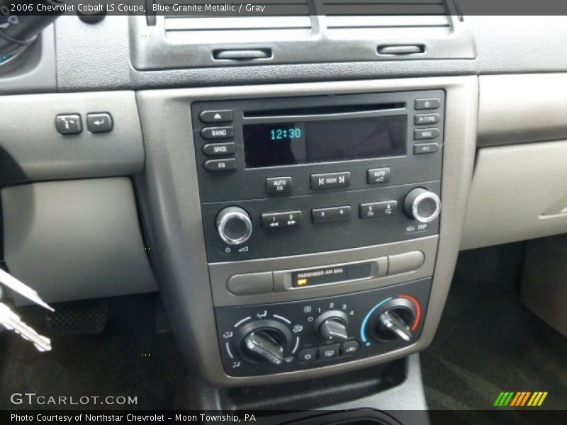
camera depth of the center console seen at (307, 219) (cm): 67.7
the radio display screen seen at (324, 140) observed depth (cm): 66.9
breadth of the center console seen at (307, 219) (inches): 11.7
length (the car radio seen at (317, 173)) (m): 0.203
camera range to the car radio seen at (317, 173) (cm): 66.8
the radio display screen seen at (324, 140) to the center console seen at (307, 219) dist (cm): 6.8
